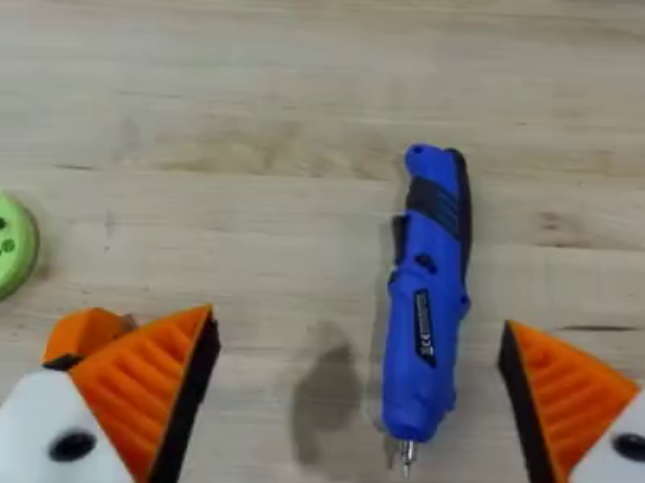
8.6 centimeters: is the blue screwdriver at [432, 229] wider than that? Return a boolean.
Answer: False
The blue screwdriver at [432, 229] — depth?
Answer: Maybe 397 millimeters.
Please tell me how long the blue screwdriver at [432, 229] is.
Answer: 202 millimeters.
